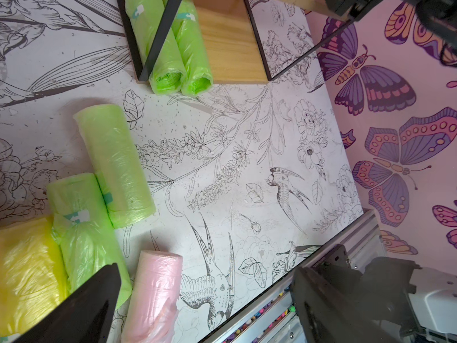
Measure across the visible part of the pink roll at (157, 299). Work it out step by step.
Physical size ≈ 4.9 cm
Edge pixels: (132, 295), (175, 303)
Apparent size = √((175 − 132)² + (303 − 295)²) = 44 px
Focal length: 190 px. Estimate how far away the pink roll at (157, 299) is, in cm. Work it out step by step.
Depth = focal length × physical size ÷ apparent size = 190 × 4.9 ÷ 44 = 21.2 cm
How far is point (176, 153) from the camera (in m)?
0.301
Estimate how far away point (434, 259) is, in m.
0.486
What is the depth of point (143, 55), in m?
0.262
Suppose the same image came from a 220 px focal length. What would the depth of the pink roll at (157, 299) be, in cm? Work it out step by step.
Depth = focal length × physical size ÷ apparent size = 220 × 4.9 ÷ 44 = 24.5 cm
